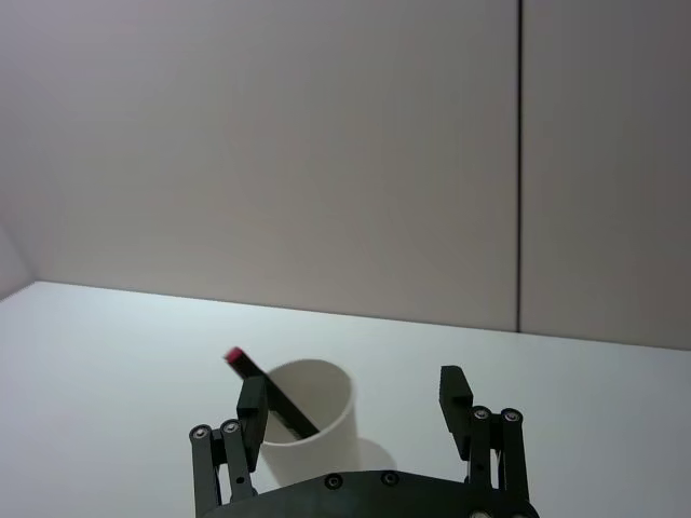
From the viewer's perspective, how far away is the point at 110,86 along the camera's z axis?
0.546 m

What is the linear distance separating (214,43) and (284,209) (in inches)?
8.09

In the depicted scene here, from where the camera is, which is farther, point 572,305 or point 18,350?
point 18,350

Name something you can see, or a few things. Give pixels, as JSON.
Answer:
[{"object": "cup", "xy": [314, 414]}]

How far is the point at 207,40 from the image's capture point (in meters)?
0.468

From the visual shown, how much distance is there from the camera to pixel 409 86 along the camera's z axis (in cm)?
41.7

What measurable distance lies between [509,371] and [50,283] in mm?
826

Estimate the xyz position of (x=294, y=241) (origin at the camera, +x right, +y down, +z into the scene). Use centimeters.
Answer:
(-6.8, -2.5, 57.5)

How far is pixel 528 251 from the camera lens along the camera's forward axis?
1.515 feet

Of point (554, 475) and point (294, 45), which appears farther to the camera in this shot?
point (294, 45)

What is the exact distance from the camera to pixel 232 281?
0.663 metres

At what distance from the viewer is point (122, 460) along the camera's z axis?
45.2 centimetres

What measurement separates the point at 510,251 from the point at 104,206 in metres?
0.608

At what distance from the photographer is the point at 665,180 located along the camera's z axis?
0.379 metres

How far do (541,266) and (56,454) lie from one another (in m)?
0.580

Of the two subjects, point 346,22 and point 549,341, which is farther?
point 549,341

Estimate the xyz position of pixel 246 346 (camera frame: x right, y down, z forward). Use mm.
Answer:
(-132, 119, 575)

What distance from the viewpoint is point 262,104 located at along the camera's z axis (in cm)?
48.4
